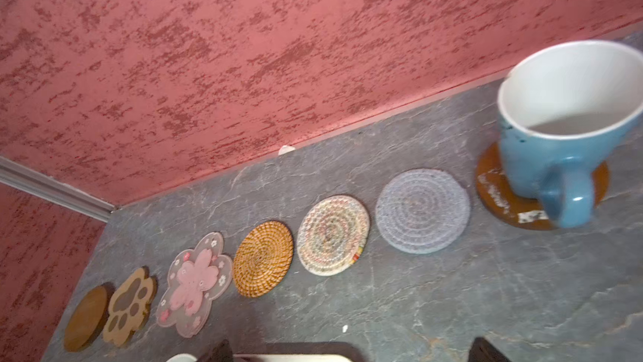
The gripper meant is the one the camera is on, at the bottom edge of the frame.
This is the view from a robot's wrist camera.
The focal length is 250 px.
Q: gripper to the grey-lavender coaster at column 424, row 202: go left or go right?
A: Right
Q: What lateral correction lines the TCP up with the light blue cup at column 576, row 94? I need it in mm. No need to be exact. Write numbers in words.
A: Right one hundred eighty-seven millimetres
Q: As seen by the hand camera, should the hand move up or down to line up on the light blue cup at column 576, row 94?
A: Up
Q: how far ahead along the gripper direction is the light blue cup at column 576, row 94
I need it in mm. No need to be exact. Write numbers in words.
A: One hundred fifty-six millimetres
